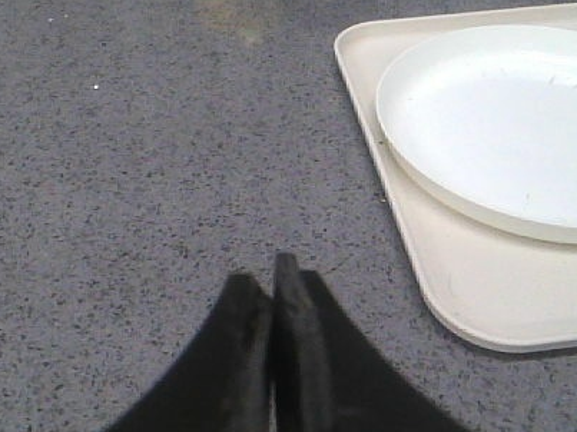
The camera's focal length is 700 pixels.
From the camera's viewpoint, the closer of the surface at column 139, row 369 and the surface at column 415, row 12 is the surface at column 139, row 369.
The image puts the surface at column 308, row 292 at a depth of 111 mm.
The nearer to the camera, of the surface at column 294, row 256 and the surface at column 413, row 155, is the surface at column 294, row 256.
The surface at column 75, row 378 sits 287 mm from the camera.
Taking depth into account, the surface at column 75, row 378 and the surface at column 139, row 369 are 26 mm apart.
